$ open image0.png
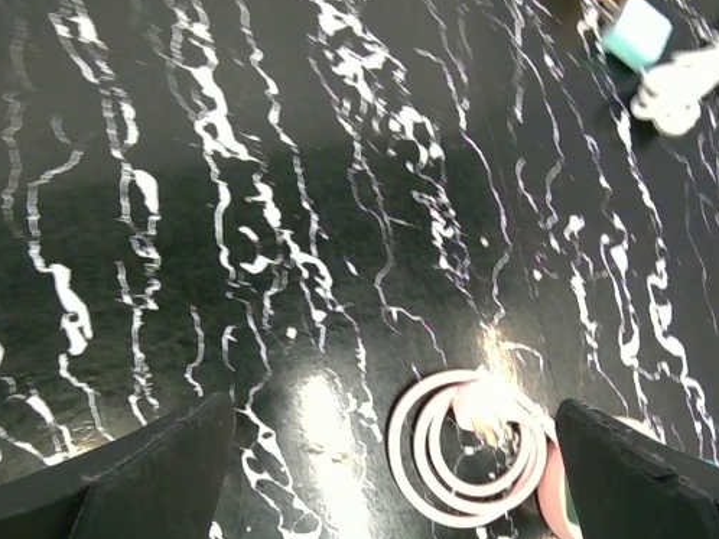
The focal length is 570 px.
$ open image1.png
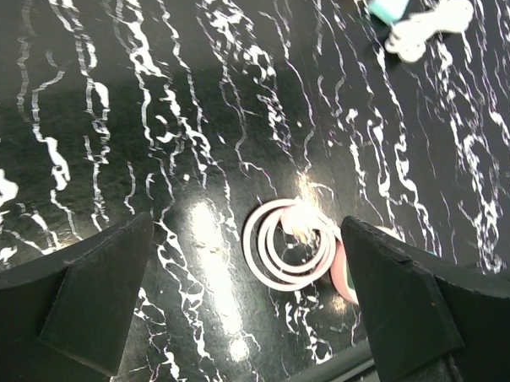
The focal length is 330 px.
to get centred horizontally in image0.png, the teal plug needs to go left.
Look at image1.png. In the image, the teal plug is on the right.
